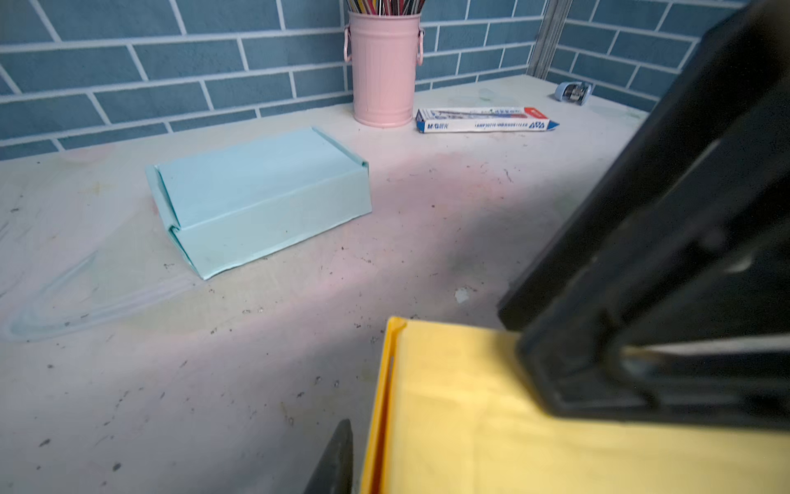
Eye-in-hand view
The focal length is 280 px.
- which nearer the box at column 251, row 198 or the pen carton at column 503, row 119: the box
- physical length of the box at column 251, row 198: 15.4 cm
